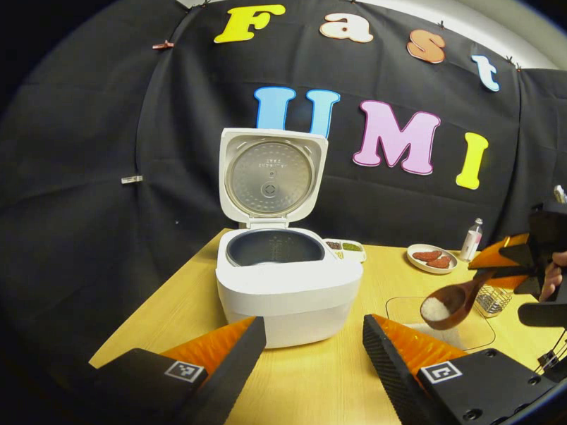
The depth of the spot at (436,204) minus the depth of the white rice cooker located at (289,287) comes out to 505 millimetres.
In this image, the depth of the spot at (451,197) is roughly 762 millimetres.
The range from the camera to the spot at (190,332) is 348 millimetres.
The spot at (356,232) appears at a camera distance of 861 millimetres.
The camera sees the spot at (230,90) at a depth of 783 millimetres.
